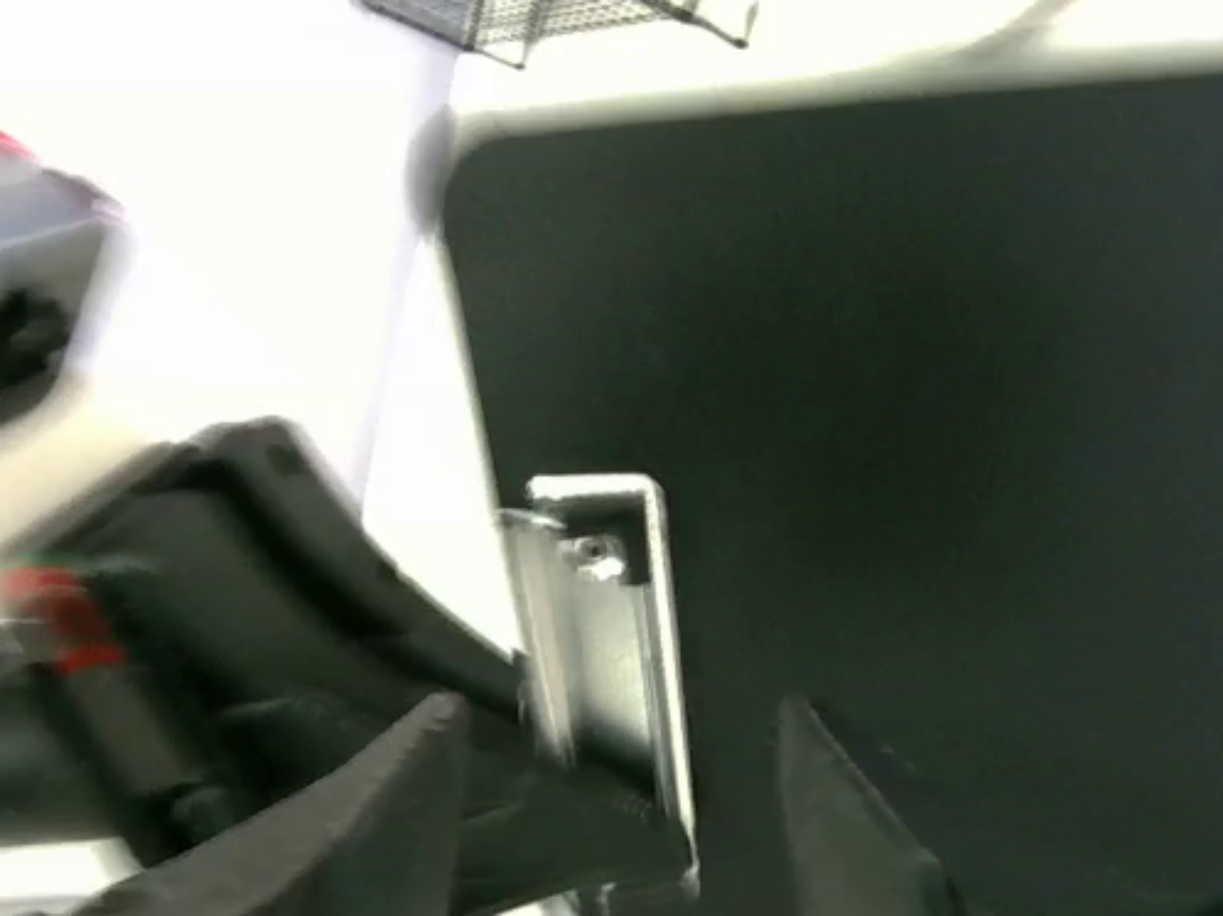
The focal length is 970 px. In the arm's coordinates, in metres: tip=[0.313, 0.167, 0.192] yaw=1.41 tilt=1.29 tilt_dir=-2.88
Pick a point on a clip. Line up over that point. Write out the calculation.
Clip: pixel (610, 622)
Going straight down, the gripper lands at: (1221, 742)
Error right in the image ≈ -0.020 m
Error up in the image ≈ 0.019 m
Image right, in the arm's axes = (cos(yaw), sin(yaw)) = (cos(1.41), sin(1.41)) = (0.160, 0.987)
Image up, in the arm's axes = (-sin(yaw), cos(yaw)) = (-0.987, 0.160)
Move = error right × image right + error up × image up = -0.020 × (0.160, 0.987) + 0.019 × (-0.987, 0.160) = (-0.022, -0.017) m
New position = tip + move = (0.313, 0.167) + (-0.022, -0.017) = (0.291, 0.150) m
Length of the move = √((-0.022)² + (-0.017)²) = 0.028 m
Lined up before moving (within 0.02 m)? 0.028 ≥ 0.02, so no
